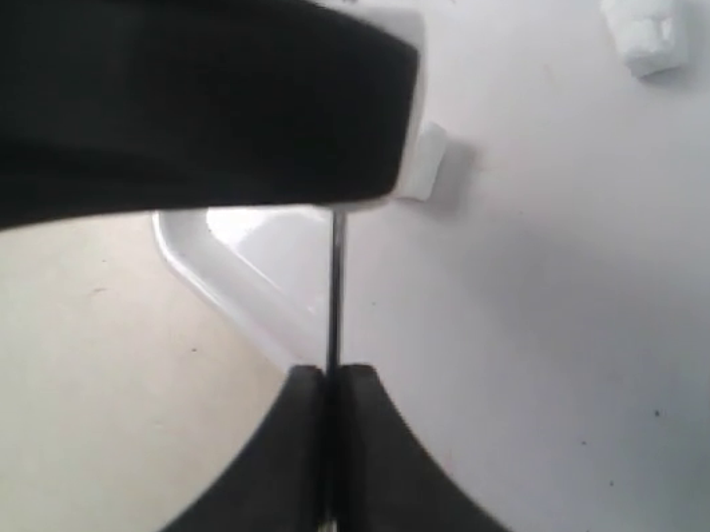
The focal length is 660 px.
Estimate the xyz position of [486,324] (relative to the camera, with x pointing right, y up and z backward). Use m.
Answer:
(0.041, -0.018, -0.209)

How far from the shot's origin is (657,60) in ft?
0.646

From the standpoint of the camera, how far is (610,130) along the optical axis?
0.658 feet

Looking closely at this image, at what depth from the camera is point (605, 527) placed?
0.624 feet

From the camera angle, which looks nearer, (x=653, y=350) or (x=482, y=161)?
(x=653, y=350)

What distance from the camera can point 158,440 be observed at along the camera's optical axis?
0.831 feet

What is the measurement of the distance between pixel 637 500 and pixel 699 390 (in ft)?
0.113

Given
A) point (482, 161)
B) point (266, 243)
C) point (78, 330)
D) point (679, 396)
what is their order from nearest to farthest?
point (679, 396) → point (482, 161) → point (266, 243) → point (78, 330)

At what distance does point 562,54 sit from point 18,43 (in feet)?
0.593

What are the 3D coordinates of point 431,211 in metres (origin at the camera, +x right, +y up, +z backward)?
(0.025, 0.018, -0.220)

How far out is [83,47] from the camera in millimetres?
68

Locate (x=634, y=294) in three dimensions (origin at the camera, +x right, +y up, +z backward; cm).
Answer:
(8.0, -0.8, -19.3)

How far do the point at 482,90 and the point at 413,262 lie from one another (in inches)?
2.42

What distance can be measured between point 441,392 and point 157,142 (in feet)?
0.509

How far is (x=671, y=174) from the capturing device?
0.633 ft

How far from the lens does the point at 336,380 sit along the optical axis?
4.33 inches

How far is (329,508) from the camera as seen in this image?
0.114 metres

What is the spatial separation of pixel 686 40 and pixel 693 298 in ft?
0.247

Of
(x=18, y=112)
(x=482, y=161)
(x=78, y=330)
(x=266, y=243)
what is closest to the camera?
(x=18, y=112)

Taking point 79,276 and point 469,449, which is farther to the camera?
point 79,276

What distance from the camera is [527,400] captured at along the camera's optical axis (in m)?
0.202

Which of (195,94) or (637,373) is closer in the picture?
(195,94)

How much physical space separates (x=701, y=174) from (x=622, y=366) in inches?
2.31
